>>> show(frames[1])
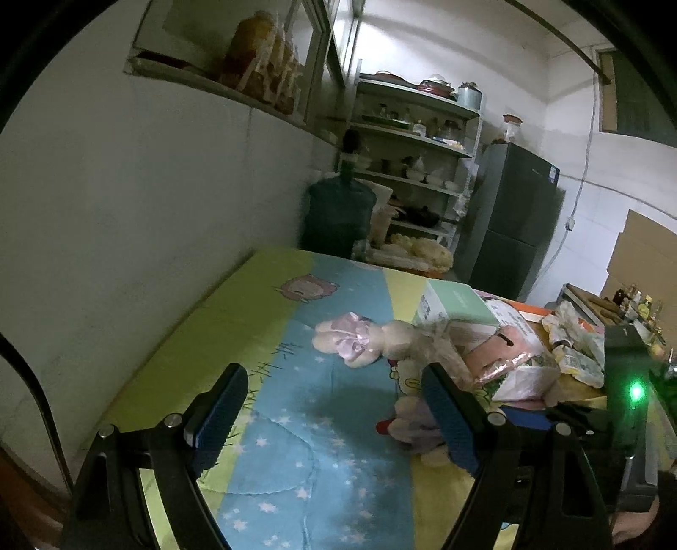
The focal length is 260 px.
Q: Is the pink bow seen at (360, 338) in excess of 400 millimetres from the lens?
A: No
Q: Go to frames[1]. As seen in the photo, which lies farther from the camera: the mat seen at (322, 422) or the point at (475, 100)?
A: The point at (475, 100) is further.
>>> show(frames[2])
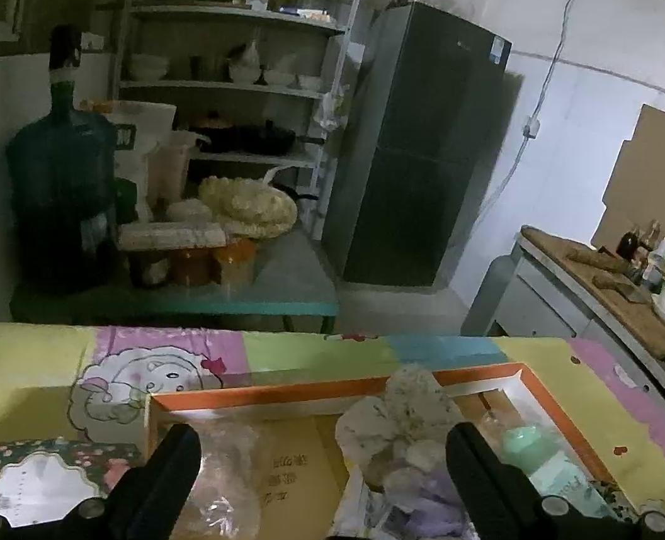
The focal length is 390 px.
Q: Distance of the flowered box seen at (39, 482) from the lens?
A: Around 106 millimetres.
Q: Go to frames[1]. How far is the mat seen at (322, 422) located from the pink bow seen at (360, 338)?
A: I get 89 millimetres.
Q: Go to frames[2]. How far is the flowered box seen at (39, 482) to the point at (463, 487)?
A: Around 160 millimetres, point to point.
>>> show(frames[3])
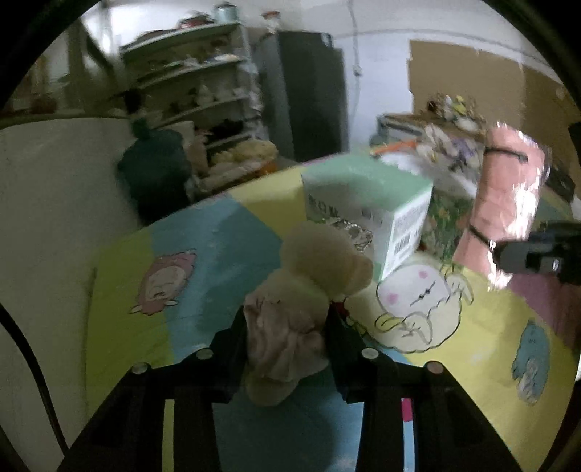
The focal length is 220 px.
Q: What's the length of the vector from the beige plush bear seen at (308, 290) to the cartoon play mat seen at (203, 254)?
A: About 146 millimetres.
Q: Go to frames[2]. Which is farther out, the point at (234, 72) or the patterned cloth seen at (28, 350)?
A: I'd go with the point at (234, 72).
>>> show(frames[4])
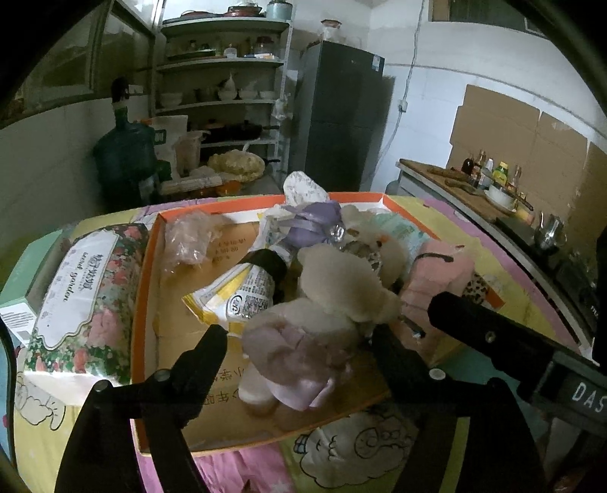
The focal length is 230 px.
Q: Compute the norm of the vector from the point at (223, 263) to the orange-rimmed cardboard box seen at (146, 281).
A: That's roughly 76 millimetres.
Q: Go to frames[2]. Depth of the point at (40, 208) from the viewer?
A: About 650 millimetres from the camera.
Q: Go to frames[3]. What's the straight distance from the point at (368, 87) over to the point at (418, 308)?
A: Estimated: 2142 millimetres.
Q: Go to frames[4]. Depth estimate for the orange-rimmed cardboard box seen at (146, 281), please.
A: Roughly 147 millimetres.
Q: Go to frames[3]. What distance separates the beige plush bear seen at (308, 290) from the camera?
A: The camera is 103 millimetres from the beige plush bear seen at (308, 290).
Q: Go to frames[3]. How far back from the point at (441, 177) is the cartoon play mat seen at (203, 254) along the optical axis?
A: About 55 millimetres.
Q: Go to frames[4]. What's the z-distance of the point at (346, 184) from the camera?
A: It's roughly 2001 millimetres from the lens.
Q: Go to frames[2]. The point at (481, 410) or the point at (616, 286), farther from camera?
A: The point at (616, 286) lies farther out.
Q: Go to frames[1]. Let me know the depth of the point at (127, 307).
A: The point at (127, 307) sits about 171 millimetres away.
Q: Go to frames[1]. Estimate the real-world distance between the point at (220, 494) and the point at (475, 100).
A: Close to 2302 millimetres.
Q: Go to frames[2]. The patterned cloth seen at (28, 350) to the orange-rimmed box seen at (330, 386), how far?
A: Straight line: 240 millimetres.
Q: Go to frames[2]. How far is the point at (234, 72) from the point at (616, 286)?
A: Roughly 1645 millimetres.
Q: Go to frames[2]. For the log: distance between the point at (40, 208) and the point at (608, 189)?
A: 1834 millimetres
